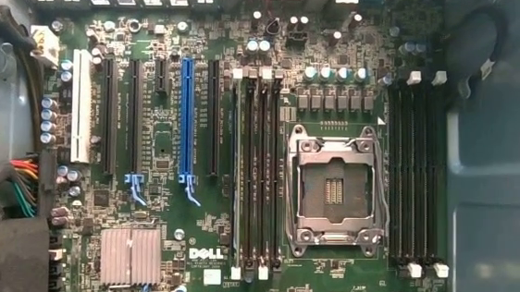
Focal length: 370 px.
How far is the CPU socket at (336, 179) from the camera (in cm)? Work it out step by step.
Real size ≈ 8.4 cm
Edge pixels: (336, 138), (337, 245)
Apparent size = √((337 - 336)² + (245 - 138)²) = 107 px
Depth = focal length × real size / apparent size = 370 × 8.4 / 107 = 29.0 cm
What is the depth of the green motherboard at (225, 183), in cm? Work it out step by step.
Real size ≈ 26.0 cm
Edge pixels: (61, 186), (389, 182)
Apparent size = √((389 - 61)² + (186 - 182)²) = 328 px
Depth = focal length × real size / apparent size = 370 × 26.0 / 328 = 29.3 cm
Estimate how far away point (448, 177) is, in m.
0.288
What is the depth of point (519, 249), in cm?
22.0
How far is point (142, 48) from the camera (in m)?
0.290
